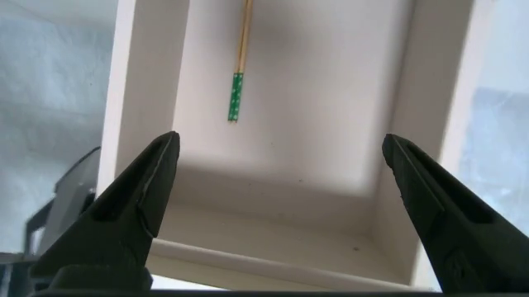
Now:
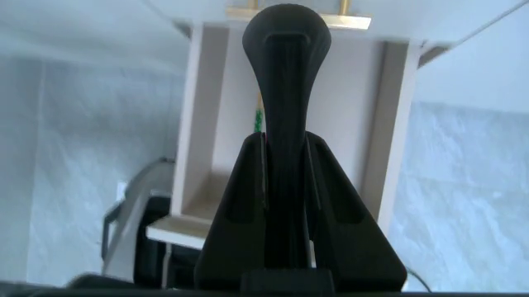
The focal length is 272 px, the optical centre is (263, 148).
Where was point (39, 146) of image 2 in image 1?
out of view
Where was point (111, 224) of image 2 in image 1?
[36, 231]
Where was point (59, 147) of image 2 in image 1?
out of view
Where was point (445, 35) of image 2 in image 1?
out of view
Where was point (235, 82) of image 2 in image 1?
[204, 36]
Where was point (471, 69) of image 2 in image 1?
out of view
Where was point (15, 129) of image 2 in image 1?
out of view
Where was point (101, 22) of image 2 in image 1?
out of view
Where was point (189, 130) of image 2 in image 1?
[123, 91]
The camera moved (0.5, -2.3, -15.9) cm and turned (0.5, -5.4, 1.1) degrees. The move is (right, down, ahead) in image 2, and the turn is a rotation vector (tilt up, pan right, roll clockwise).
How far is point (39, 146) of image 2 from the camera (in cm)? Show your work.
Match in image 1: out of view, so can't triangulate
Estimated depth ≈ 106.1 cm
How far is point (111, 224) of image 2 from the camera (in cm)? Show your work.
Match in image 1: (36, 231)
Lens distortion: small
With the camera's turn undone = (36, 231) rotated by (-0.5, 5.4, -1.1) degrees = (77, 232)
Parallax in x = 77 - 111 = -34 px
Pixels from centre = 77 - 263 = -186 px
Depth = (focal length · move right - pixels from centre · move ahead) / parallax = (272 · 0.5 - (-186) · (-15.9)) / (-34) = (136 - 2957.4) / (-34) = -2821.4 / (-34) = 83.0 cm
